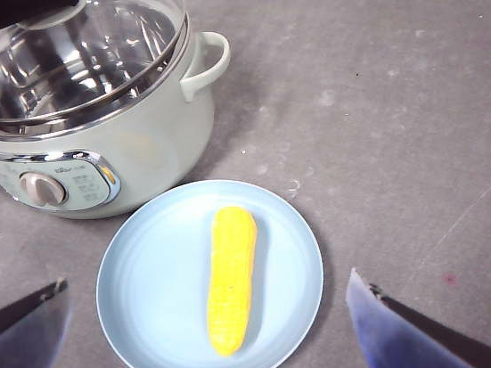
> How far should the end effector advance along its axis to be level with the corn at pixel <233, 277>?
Close to 17.2 cm.
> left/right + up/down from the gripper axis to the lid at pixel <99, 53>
To center the lid at pixel <99, 53> on the tool axis, the gripper moves 13.6 cm to the left and 7.6 cm up.
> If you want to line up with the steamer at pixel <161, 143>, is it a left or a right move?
The steamer at pixel <161, 143>? left.
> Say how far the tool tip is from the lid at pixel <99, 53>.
Approximately 43.7 cm.
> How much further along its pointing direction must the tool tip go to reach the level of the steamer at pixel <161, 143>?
25.2 cm ahead.
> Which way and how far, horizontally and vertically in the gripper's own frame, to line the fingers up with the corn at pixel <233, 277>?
It's 1.7 cm to the right and 9.7 cm down in the gripper's frame.
